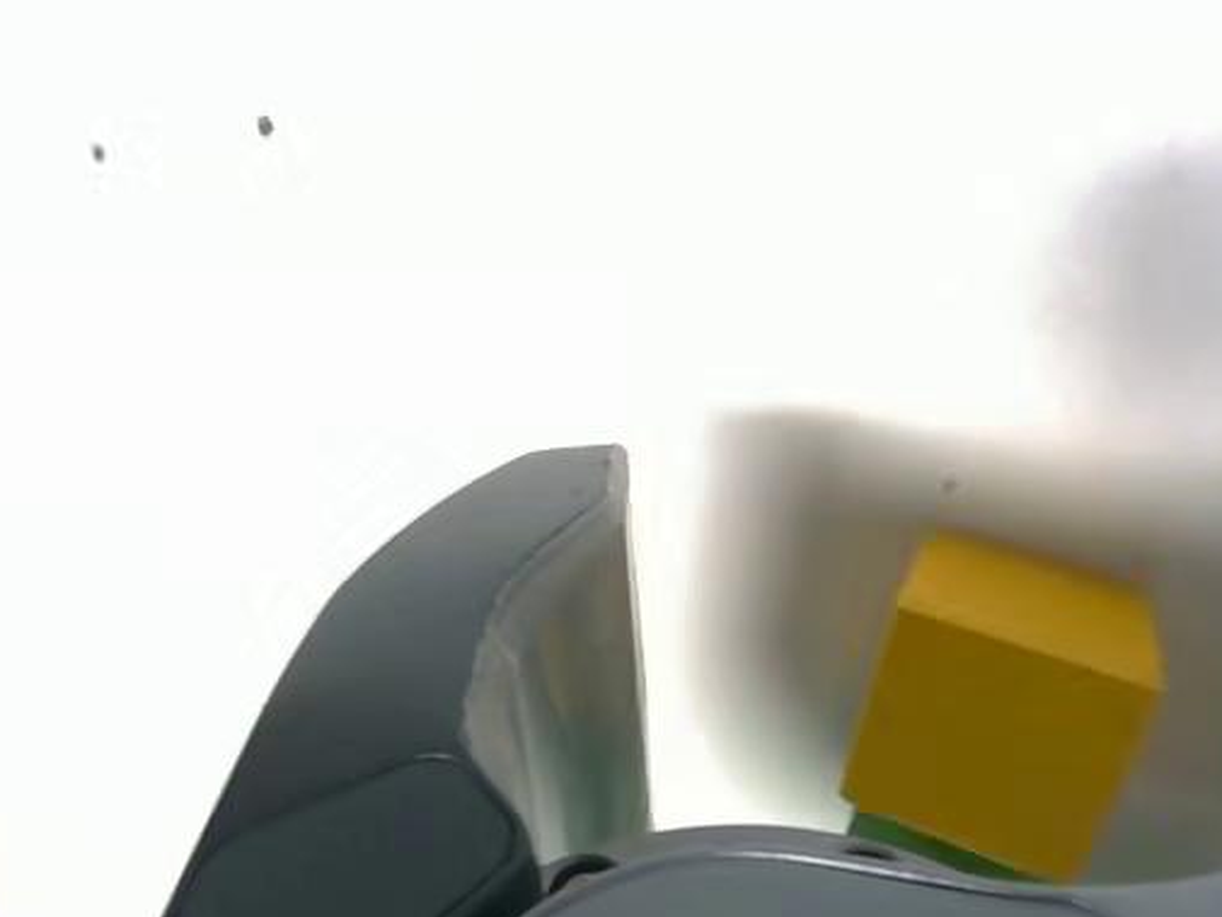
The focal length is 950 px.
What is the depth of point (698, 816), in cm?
23.7
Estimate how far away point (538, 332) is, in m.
0.209
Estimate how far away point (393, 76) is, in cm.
20.3
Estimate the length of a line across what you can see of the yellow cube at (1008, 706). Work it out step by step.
Real span ≈ 5.8 cm
Endpoints: (960, 850), (1057, 561)
Apparent span = √((1057 − 960)² + (850 − 561)²) = 305 px
